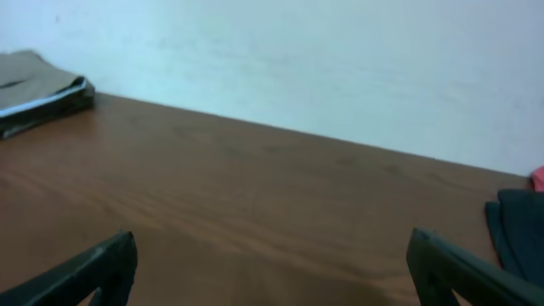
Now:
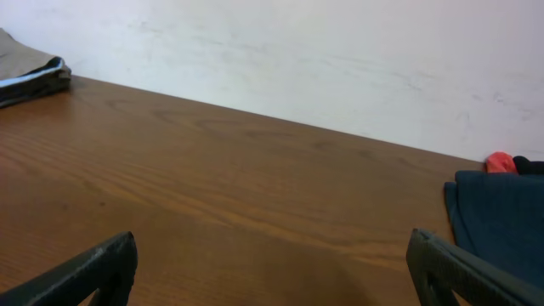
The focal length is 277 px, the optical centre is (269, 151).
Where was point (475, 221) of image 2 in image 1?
[527, 250]
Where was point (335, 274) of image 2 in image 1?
out of view
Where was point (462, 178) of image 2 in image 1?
[507, 198]
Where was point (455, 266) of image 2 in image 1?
on the gripper
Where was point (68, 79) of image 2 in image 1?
[91, 97]
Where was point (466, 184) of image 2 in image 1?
[511, 204]
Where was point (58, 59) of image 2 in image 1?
[81, 79]
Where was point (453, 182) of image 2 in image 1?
[496, 202]
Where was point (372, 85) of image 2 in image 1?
[400, 96]
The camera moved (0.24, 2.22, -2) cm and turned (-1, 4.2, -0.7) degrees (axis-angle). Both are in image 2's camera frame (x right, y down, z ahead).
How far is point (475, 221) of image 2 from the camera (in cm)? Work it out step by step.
Same point in image 1: (527, 250)
Lens distortion: small
With the camera's turn undone = (527, 250) rotated by (1, -4.2, 0.7) degrees = (489, 242)
Parallax in y = 242 − 221 = 21 px
Pixels from centre = 242 − 151 = 91 px
Depth = (focal length × move down − pixels from centre × move ahead) / parallax = (277 × 2.22 − 91 × (-2)) / 21 = (614.94 − (-182)) / 21 = 796.94 / 21 = 37.9 cm
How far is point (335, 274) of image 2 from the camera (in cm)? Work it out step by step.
Same point in image 1: out of view, so can't triangulate
Depth by eye ≈ 28.6 cm
